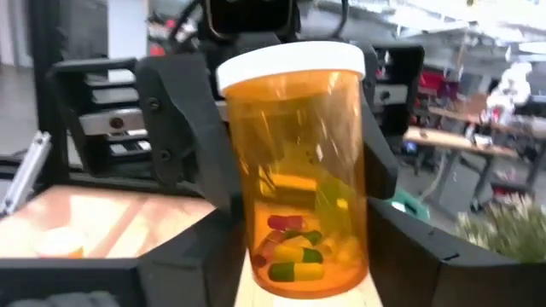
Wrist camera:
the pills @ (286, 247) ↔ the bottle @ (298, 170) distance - 0.9 in.
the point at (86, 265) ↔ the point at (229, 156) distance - 2.2 in.
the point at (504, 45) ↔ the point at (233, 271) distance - 197.9 in.
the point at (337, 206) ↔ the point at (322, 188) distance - 0.3 in.
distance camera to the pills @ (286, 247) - 3.2 in.
